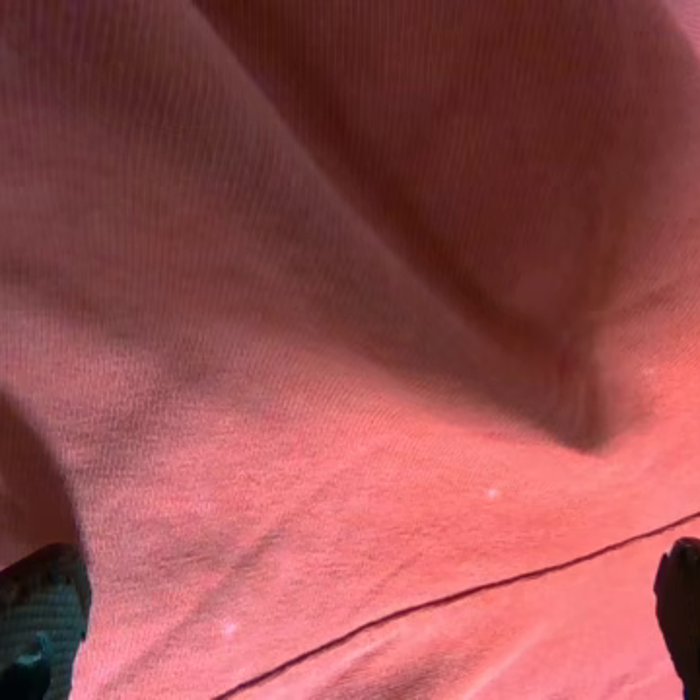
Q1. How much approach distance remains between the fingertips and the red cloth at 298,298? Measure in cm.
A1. 2.1 centimetres

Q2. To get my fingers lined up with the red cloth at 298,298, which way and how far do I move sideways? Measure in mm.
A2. 11 millimetres left

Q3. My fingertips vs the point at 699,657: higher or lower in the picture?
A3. higher

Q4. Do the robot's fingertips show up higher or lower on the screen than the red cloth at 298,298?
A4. lower

